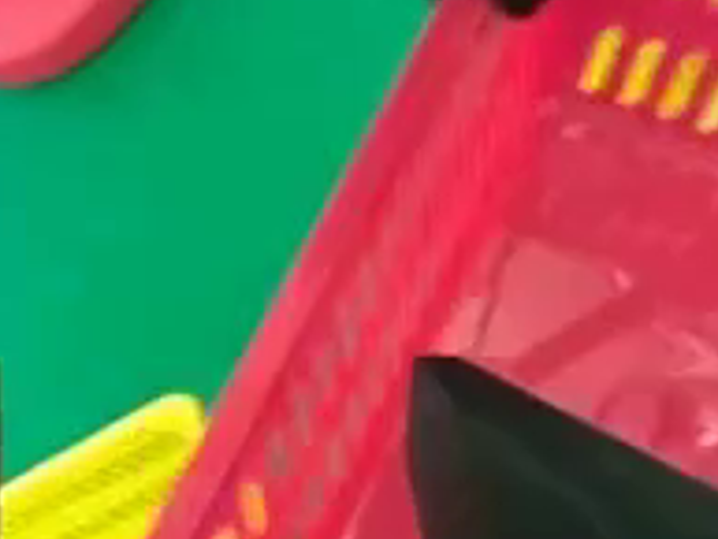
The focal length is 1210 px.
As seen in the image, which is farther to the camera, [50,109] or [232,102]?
[50,109]

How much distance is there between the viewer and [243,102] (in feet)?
1.44

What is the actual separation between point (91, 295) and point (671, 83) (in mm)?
280

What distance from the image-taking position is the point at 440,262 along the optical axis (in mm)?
189

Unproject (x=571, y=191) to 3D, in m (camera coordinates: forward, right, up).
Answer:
(0.223, 0.036, 0.014)

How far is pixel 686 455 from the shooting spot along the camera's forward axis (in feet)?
0.67

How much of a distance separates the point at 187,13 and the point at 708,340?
0.982 ft

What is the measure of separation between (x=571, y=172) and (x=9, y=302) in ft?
0.99

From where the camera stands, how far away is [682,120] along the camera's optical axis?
226mm

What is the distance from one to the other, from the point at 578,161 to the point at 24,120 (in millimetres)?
322

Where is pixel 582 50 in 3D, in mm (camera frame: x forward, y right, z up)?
(222, 38, 39)

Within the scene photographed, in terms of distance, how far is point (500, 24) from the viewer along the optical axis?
0.598ft

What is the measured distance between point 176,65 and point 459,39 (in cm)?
30.4

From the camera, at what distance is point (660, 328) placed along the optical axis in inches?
8.35

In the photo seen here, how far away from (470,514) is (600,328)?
11.9 centimetres

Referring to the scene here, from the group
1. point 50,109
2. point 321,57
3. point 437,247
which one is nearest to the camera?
point 437,247

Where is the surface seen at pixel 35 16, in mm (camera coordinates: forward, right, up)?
(468, -129, 102)

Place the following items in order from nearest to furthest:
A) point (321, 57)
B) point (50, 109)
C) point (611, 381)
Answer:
point (611, 381) < point (321, 57) < point (50, 109)

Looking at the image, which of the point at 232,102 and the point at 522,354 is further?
the point at 232,102

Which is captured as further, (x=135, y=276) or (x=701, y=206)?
(x=135, y=276)

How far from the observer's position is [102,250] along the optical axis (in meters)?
0.46

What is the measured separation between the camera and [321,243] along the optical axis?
148mm

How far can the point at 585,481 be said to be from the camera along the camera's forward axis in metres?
0.08
